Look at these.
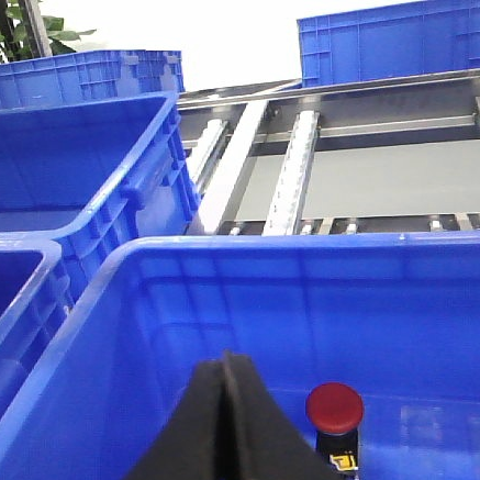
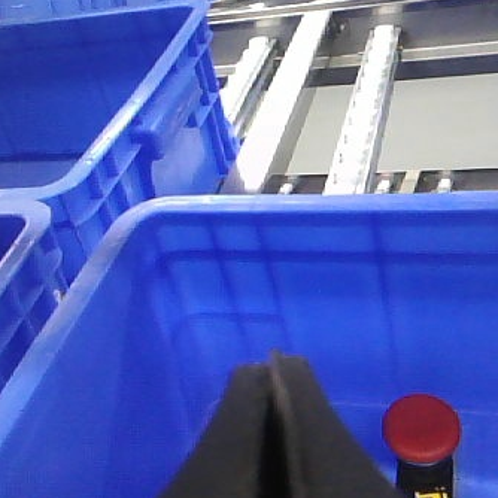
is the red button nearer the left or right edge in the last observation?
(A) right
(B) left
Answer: A
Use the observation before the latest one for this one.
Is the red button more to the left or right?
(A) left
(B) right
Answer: B
